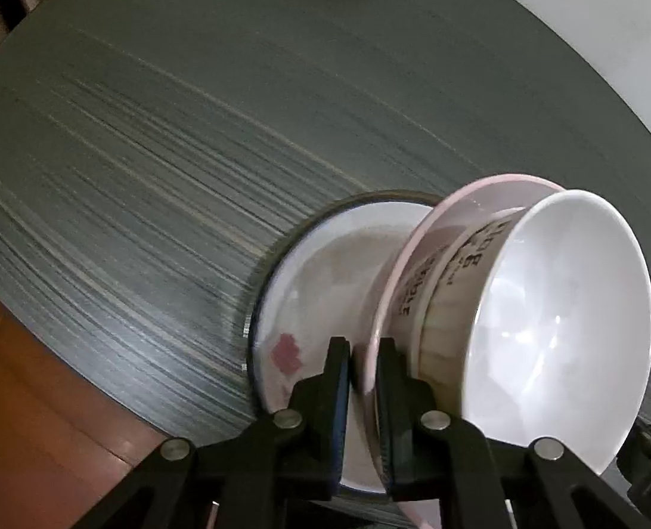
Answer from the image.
Which would the camera see as farther away: the spot at pixel (287, 343) or the spot at pixel (398, 84)?
Answer: The spot at pixel (398, 84)
Which is farther from the spot the photo was taken from, the spot at pixel (481, 65) or the spot at pixel (157, 265)?
Answer: The spot at pixel (481, 65)
The spot at pixel (278, 82) — depth?
Answer: Approx. 23.9 centimetres
Distance from camera: which is greater, the spot at pixel (160, 158) or the spot at pixel (471, 435)?
Answer: The spot at pixel (160, 158)
